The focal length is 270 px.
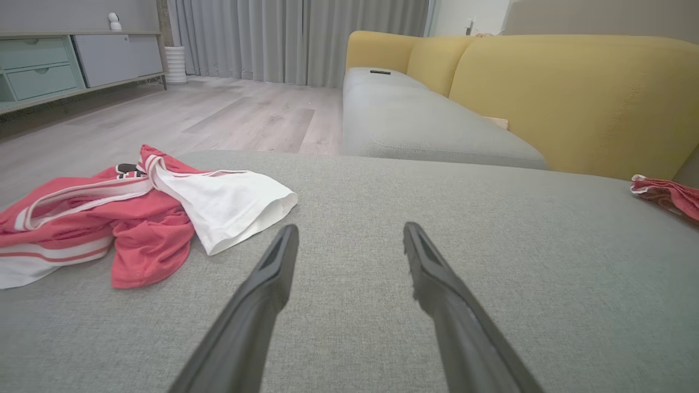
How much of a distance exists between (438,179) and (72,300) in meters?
0.444

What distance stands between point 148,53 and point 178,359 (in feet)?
9.926

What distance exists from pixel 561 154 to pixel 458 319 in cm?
95.1

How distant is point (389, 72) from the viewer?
2.086 m

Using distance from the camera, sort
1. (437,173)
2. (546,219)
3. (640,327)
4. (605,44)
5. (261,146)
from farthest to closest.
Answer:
(261,146), (605,44), (437,173), (546,219), (640,327)

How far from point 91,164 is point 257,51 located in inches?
113.12

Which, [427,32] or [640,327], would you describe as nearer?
[640,327]

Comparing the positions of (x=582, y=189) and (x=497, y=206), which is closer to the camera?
(x=497, y=206)

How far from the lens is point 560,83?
79.5 centimetres

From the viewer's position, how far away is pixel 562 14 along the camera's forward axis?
1182 mm

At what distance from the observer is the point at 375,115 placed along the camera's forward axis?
0.898m

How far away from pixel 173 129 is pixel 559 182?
1936 millimetres

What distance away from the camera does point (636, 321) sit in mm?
230

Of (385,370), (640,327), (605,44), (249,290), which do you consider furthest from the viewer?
(605,44)

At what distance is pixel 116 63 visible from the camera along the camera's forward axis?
1.914m

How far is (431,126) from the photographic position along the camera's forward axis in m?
0.791

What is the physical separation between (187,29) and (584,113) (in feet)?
13.633

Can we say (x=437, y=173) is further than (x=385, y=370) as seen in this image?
Yes

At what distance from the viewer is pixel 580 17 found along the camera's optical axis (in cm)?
108.2

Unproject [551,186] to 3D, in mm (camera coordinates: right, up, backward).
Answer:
(343, 36, -445)

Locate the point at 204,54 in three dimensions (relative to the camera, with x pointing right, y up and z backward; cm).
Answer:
(-187.5, 199.6, -337.6)

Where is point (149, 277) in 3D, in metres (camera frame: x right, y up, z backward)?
(-0.164, -0.056, -0.214)

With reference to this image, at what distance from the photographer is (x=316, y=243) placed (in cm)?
27.3
